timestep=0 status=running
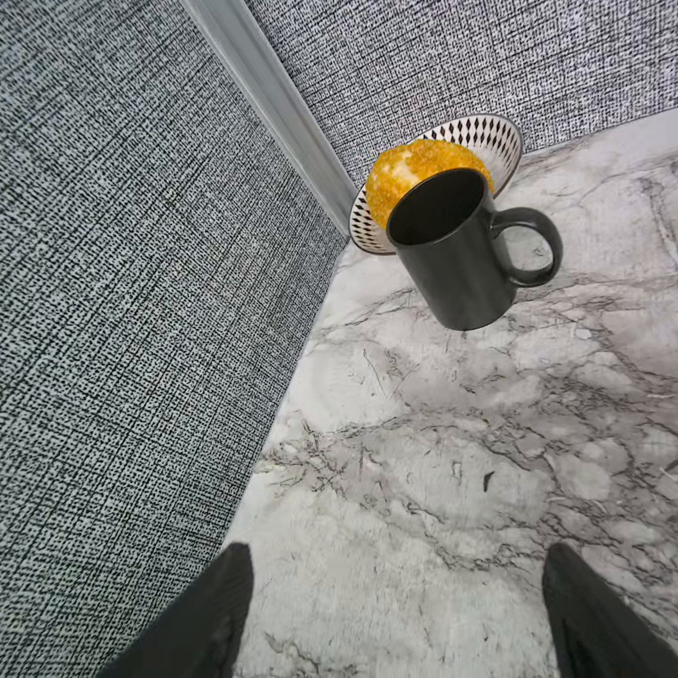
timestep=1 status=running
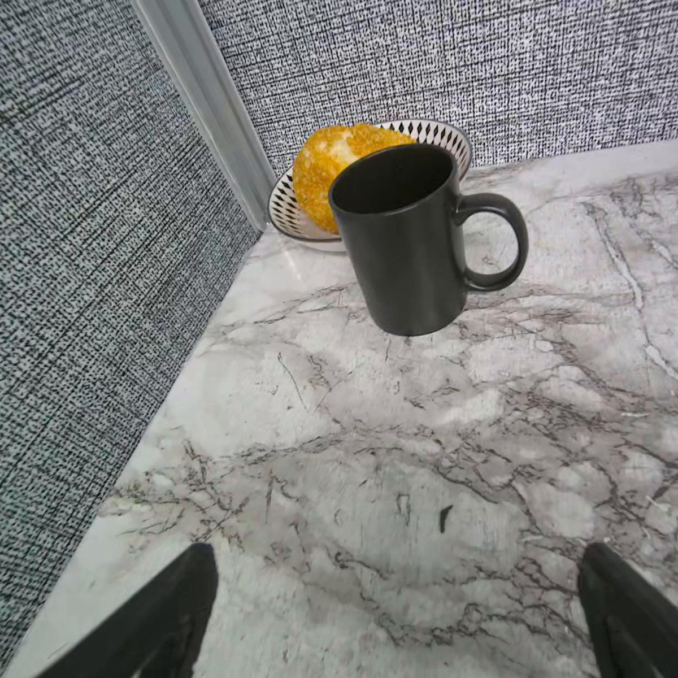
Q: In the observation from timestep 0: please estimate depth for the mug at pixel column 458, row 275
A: I'd estimate 28.4 centimeters.
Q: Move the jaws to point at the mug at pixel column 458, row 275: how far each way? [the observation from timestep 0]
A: Shift 5.1 centimeters right and 0.3 centimeters up.
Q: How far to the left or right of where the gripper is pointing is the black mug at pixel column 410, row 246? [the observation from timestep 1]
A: 1.2 centimeters right or so.
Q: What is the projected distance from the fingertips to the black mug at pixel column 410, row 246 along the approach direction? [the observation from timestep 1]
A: Close to 16.6 centimeters.
